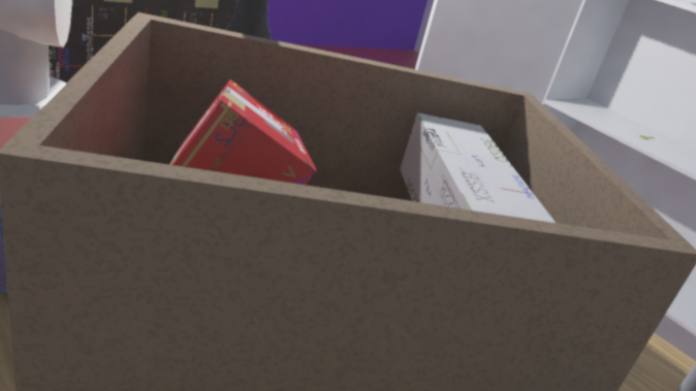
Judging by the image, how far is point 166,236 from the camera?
0.310m

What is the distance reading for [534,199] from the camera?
1.468ft

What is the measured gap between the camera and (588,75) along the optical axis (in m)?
1.579

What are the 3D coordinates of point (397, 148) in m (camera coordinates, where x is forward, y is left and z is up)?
(0.614, -0.053, 0.051)

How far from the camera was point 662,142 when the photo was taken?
1.404m

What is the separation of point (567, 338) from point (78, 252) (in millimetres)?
304

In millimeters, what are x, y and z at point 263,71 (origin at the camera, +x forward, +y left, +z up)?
(562, 81, 120)

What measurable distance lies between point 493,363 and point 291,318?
0.142m

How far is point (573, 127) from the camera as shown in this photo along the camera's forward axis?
167.9cm

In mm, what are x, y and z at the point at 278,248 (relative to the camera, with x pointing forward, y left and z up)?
(320, 38, -29)

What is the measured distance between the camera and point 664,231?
1.215ft

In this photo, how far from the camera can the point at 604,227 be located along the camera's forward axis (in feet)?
1.414

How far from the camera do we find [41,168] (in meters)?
0.285

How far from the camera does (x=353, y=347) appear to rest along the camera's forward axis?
36.3cm
